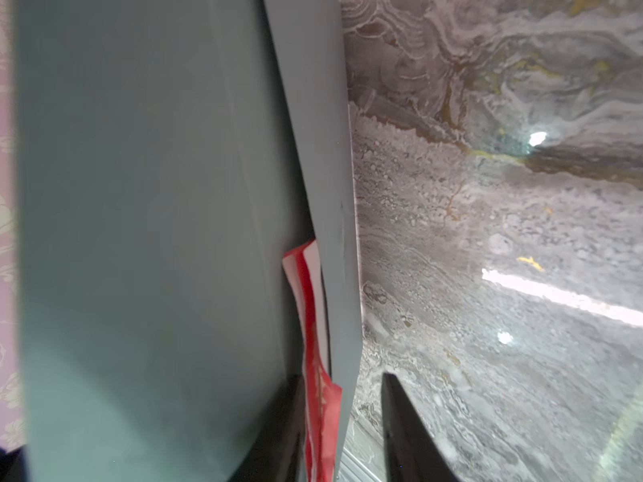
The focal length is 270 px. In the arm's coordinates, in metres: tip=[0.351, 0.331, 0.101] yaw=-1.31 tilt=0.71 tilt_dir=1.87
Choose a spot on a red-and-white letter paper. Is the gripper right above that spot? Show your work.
Red-and-white letter paper: at (313, 333)
Going straight down, the gripper lands at: (443, 273)
Gap right in the picture ~ -0.015 m
Gap up in the picture ~ 0.015 m (measured parallel to the ground, though from here the point appears below the landing spot)
Picture right, in the arm's axes = (cos(yaw), sin(yaw)) = (cos(-1.31), sin(-1.31)) = (0.258, -0.966)
Picture up, in the arm's axes = (-sin(yaw), cos(yaw)) = (0.966, 0.258)
Move = gap right * picture right + gap up * picture up = -0.015 * (0.258, -0.966) + 0.015 * (0.966, 0.258) = (0.011, 0.018) m
New position = tip + move = (0.351, 0.331) + (0.011, 0.018) = (0.362, 0.349) m
Distance to move = sqrt(0.011**2 + 0.018**2) = 0.021 m
Lined up (within 0.02 m)? 0.021 >= 0.02, so no
